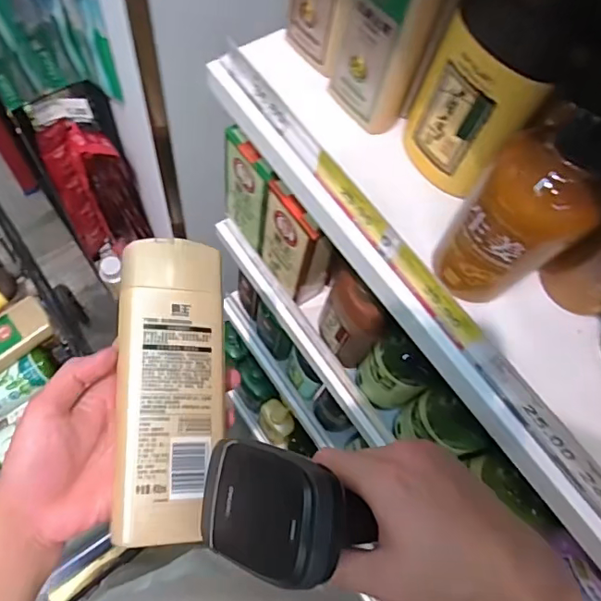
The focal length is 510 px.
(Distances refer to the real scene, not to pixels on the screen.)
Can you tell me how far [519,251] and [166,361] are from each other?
24.7cm

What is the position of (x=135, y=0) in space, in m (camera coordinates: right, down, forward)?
(-0.178, -0.320, 0.540)

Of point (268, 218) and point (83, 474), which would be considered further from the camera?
point (268, 218)

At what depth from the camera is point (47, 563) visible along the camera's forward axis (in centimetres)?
32.4

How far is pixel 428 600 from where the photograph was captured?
27.6 centimetres

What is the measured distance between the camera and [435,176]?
1.524 feet

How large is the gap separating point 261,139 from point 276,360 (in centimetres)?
56.8

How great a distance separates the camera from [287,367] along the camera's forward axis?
97.9 cm

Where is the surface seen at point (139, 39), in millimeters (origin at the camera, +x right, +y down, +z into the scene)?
(-188, -303, 586)

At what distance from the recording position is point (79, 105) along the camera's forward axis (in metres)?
0.801

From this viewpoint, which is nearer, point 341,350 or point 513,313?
point 513,313

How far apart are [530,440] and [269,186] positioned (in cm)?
36.9

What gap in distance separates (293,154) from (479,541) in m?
0.348

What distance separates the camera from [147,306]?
358mm

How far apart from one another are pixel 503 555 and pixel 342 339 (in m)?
0.383

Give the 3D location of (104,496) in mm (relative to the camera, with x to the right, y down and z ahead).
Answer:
(-136, 135, 341)

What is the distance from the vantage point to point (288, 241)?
2.050ft

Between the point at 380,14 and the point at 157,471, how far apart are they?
373mm

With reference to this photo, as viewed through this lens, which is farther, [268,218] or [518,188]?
[268,218]

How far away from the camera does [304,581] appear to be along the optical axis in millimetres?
258

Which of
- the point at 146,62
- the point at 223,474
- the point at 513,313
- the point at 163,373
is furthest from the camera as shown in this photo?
the point at 146,62

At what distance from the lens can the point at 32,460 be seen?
31.3 cm

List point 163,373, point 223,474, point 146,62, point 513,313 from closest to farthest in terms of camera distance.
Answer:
point 223,474
point 163,373
point 513,313
point 146,62
